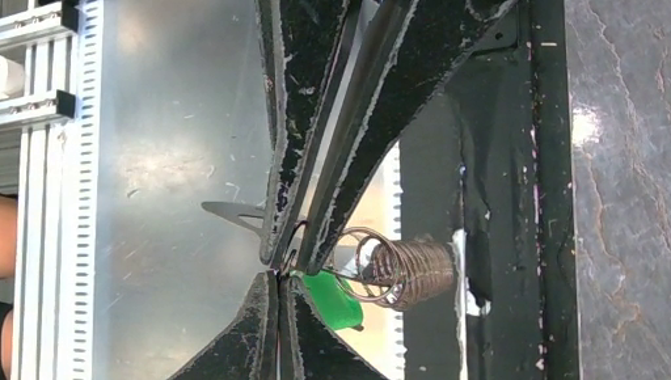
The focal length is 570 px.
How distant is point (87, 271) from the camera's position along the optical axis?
0.622 m

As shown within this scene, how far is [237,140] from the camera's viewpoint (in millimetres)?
576

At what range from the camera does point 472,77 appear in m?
0.505

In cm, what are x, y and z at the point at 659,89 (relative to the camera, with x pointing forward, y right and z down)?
(46.1, 24.9, -7.7)

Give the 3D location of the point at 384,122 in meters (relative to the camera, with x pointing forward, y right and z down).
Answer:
(0.112, 0.009, -0.013)

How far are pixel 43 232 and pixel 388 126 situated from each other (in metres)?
0.652

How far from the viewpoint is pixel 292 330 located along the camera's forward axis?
100 mm

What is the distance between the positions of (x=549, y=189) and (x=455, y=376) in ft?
0.569

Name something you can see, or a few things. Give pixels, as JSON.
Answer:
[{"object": "keyring", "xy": [404, 269]}]

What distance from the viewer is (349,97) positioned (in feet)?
0.366

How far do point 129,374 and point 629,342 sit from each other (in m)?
0.477

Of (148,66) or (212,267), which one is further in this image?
(148,66)

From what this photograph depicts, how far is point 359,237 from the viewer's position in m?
0.520

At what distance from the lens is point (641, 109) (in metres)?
0.463

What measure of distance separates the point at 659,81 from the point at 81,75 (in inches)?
23.26

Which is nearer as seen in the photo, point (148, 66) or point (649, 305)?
point (649, 305)

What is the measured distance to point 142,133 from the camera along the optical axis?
619 mm

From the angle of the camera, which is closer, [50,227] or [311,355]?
[311,355]
